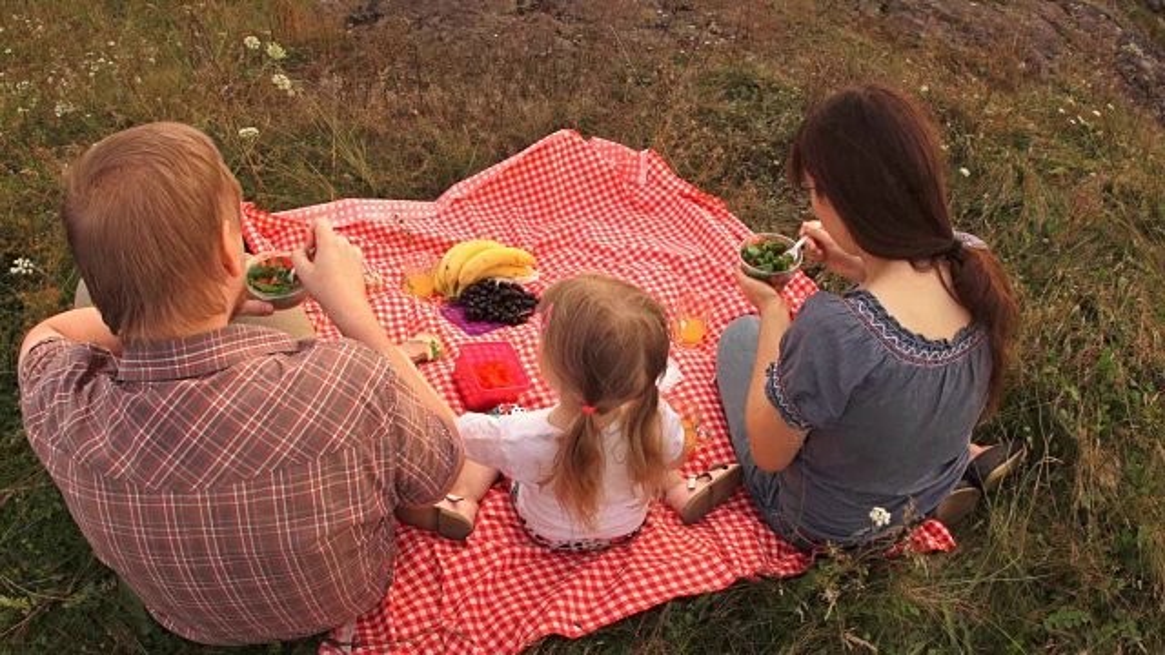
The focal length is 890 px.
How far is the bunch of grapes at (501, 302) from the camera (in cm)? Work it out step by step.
Opposite edges: (456, 298), (536, 308)
True size ≈ 37.1 cm
Size in the image = sqrt((536 - 456)^2 + (308 - 298)^2) = 81 px
Depth = focal length * true size / size in the image = 890 * 37.1 / 81 = 407.6 cm
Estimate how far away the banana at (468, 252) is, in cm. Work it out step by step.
Opposite edges: (488, 239), (435, 292)
True size ≈ 35.2 cm
Size in the image = sqrt((488 - 435)^2 + (292 - 239)^2) = 75 px
Depth = focal length * true size / size in the image = 890 * 35.2 / 75 = 417.7 cm
